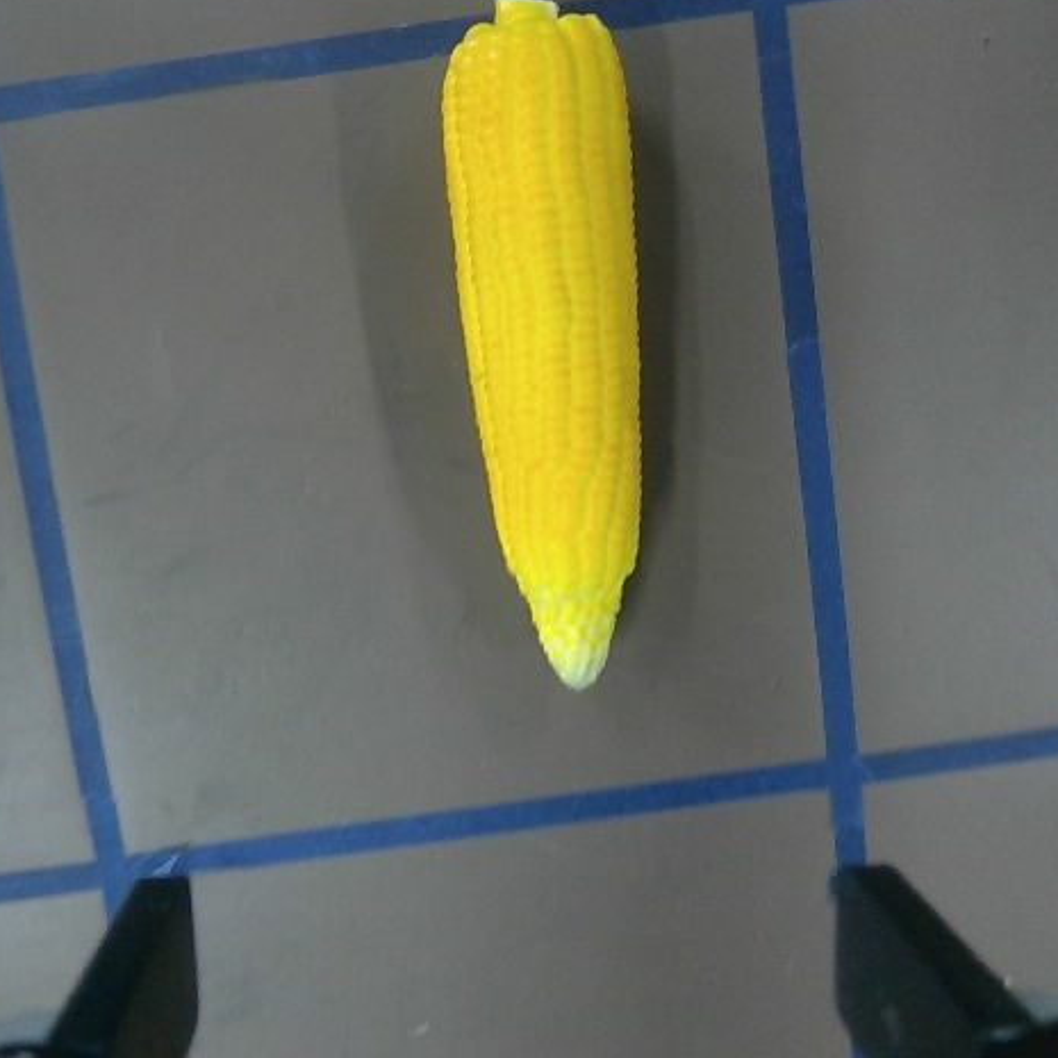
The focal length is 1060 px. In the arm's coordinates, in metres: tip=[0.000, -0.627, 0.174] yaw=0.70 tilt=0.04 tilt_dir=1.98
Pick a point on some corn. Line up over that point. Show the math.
Corn: pixel (533, 101)
Spot straight below the gripper: (467, 663)
Error right in the image ≈ 0.017 m
Error up in the image ≈ 0.153 m
Image right, in the arm's axes = (cos(yaw), sin(yaw)) = (cos(0.70), sin(0.70)) = (0.765, 0.644)
Image up, in the arm's axes = (-sin(yaw), cos(yaw)) = (-0.644, 0.765)
Move = error right × image right + error up × image up = 0.017 × (0.765, 0.644) + 0.153 × (-0.644, 0.765) = (-0.086, 0.128) m
Goal = tip + move = (0.000, -0.627) + (-0.086, 0.128) = (-0.086, -0.499) m
Distance to move = √((-0.086)² + 0.128²) = 0.154 m
Lined up before the move (within 0.02 m)? 0.154 ≥ 0.02, so no
